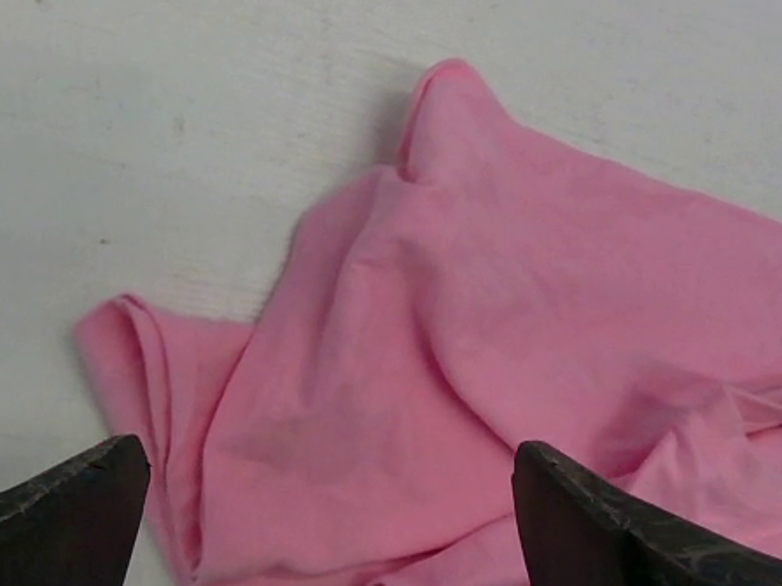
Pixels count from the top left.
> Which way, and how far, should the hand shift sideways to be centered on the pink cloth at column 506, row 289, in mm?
right 70
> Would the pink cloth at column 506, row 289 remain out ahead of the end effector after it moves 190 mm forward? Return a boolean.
False
